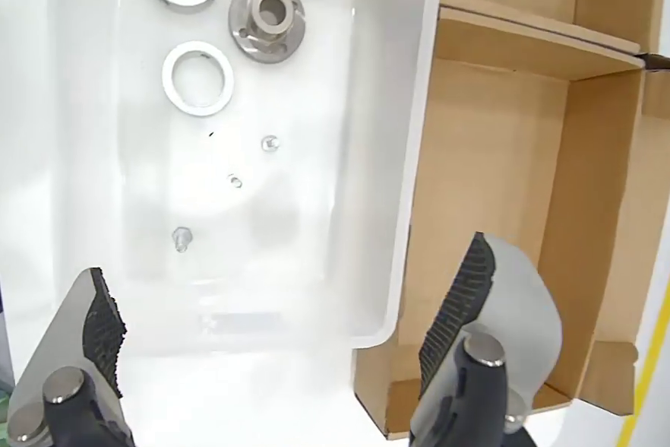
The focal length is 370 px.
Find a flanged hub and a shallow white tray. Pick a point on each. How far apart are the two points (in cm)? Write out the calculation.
Flanged hub: pixel (267, 21), depth ≈ 24.9 cm
Shallow white tray: pixel (379, 88), depth ≈ 26.4 cm
Gap across the image ≈ 9.0 cm
Depth gap = 26.4 - 24.9 = 1.5 cm
Distance = sqrt(gap across the image^2 + depth gap^2) = sqrt(9.0^2 + 1.5^2) = 9.1 cm
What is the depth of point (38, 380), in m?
0.083
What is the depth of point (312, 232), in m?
0.310
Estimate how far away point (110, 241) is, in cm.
27.6
